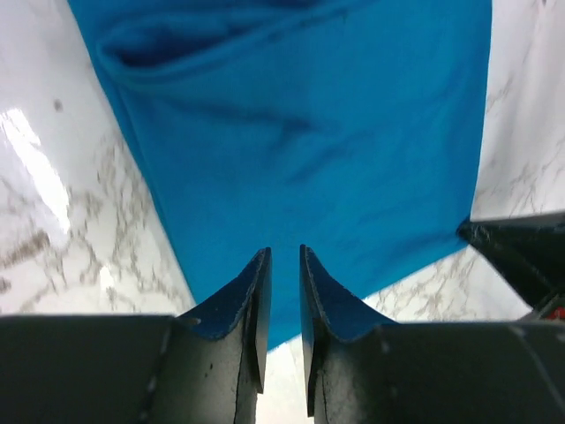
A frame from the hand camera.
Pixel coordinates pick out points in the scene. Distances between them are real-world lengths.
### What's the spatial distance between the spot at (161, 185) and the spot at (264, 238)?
About 2.7 inches

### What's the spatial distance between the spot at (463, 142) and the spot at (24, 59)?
About 10.1 inches

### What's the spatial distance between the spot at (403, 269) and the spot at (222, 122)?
About 7.3 inches

